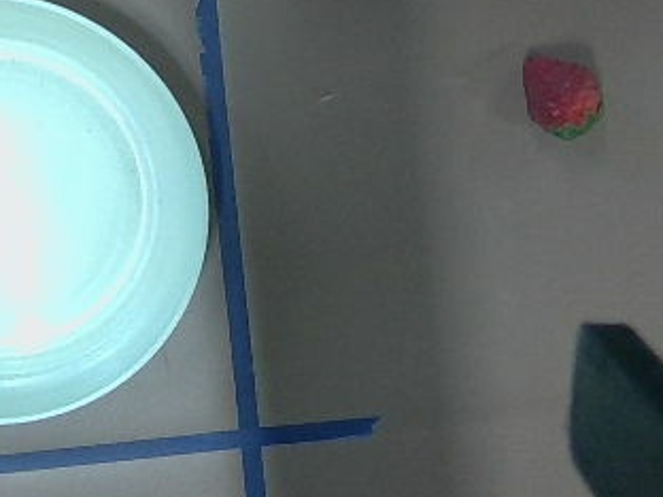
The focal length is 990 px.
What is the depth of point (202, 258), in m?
0.448
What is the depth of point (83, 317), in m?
0.467
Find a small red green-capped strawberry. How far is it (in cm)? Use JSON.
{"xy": [564, 105], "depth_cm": 42.7}
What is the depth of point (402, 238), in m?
0.469
